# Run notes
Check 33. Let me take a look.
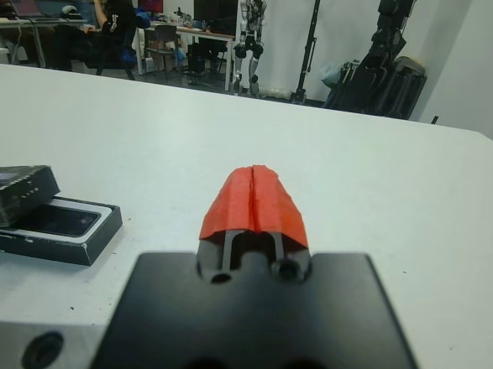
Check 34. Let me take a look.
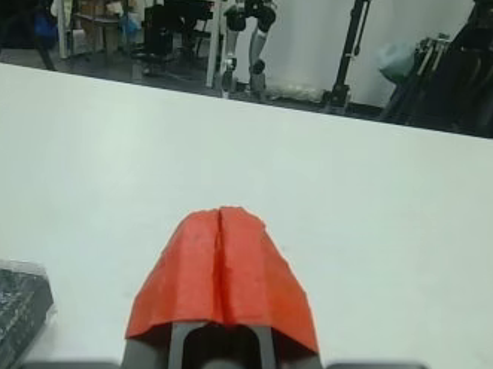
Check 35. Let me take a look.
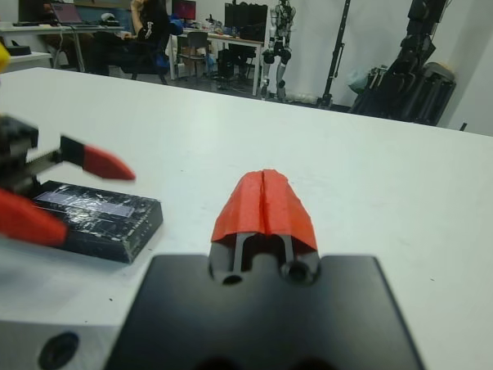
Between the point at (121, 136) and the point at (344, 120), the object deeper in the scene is the point at (344, 120).
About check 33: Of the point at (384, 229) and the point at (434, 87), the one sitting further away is the point at (434, 87).
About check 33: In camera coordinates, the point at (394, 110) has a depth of 2.07 m.
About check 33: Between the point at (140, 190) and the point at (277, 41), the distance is 3.06 m.
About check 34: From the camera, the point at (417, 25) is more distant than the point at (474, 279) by 2.73 m.
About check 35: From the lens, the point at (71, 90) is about 0.59 m away.
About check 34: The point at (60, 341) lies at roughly 0.21 m from the camera.
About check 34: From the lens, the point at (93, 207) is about 0.33 m away.
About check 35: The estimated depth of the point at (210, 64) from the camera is 3.34 m.
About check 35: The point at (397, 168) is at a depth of 0.39 m.
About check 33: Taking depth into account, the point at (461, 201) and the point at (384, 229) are 0.16 m apart.
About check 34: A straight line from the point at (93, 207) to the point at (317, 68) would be 3.01 m long.
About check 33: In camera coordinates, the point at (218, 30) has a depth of 2.87 m.
